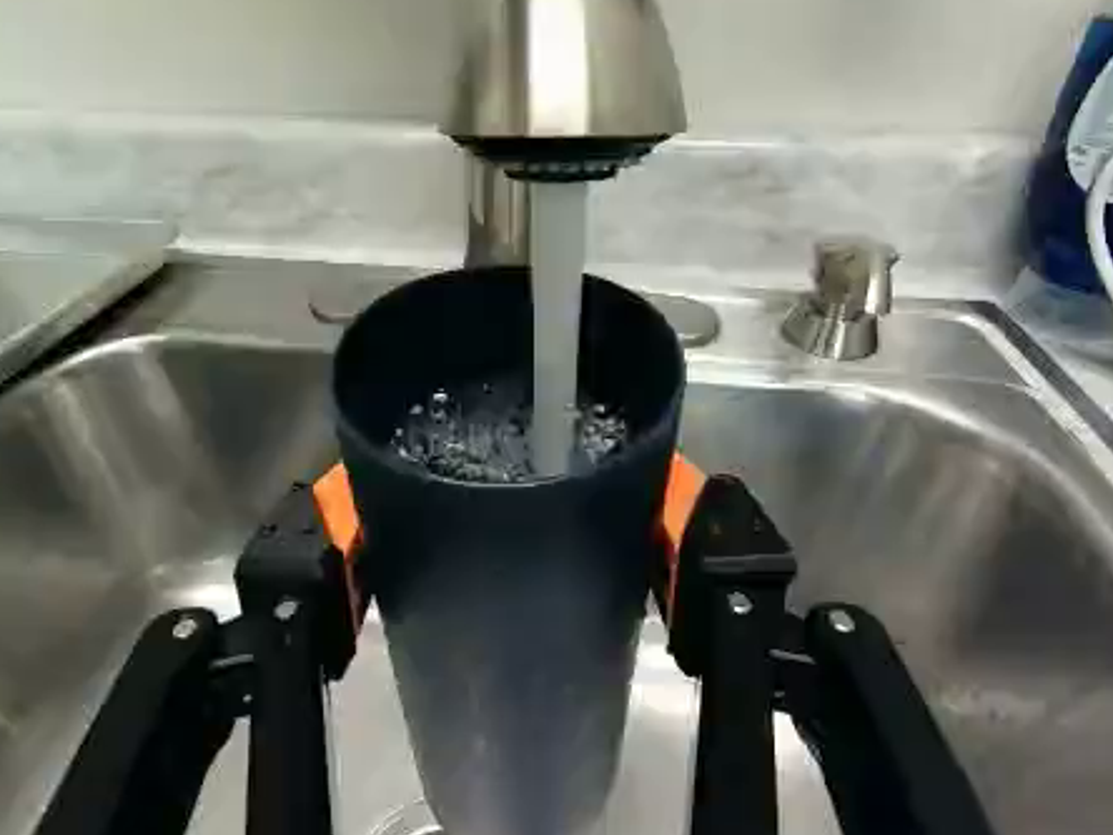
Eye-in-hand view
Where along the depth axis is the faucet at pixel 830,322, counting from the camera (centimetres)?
34.2 cm

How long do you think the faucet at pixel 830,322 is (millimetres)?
68 mm

